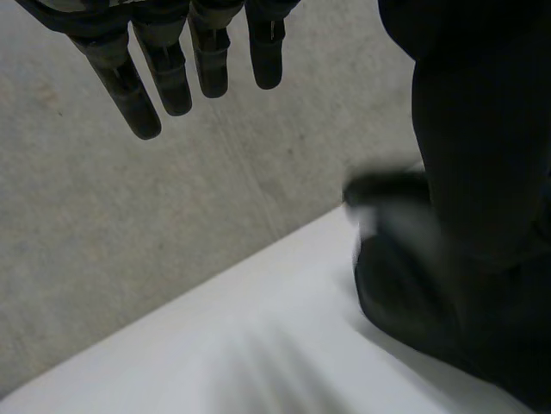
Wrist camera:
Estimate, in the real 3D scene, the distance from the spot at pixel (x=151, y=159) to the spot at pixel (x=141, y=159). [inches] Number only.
0.7
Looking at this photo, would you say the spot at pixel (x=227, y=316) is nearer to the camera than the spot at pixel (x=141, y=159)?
Yes.
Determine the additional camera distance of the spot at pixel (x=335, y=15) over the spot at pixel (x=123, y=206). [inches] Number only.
3.9
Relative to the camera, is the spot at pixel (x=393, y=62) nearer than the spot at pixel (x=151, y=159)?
No.
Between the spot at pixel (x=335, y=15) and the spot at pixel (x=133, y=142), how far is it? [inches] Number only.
18.9
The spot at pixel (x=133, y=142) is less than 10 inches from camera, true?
No.
